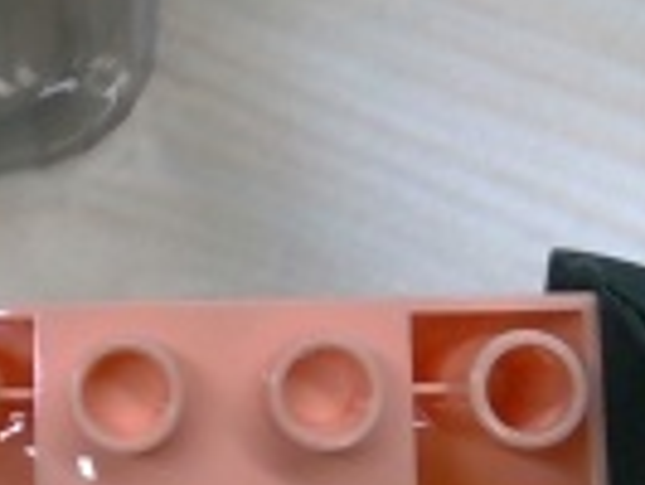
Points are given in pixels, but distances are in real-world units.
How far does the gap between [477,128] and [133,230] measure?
0.225 ft

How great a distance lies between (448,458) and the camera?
87 mm

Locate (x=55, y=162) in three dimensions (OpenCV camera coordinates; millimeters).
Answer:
(-52, -16, 200)

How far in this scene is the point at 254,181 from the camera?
202 mm

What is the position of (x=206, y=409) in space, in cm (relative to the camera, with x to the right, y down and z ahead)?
(-0.9, 1.3, 8.1)

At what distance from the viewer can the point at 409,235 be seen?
201 millimetres

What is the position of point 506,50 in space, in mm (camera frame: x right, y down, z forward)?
(35, -38, 217)

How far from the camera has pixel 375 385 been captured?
0.081 metres

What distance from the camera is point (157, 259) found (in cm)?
19.4

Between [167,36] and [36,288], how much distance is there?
5.9 cm

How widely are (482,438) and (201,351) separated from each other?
0.077 ft

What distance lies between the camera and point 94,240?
0.194 meters

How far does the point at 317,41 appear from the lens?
214 mm

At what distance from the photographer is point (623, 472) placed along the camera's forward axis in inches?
3.39

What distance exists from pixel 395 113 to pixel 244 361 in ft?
0.438

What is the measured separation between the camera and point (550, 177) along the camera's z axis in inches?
8.17

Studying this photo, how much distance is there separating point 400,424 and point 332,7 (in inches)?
5.82

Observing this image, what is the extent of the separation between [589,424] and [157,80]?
140 millimetres
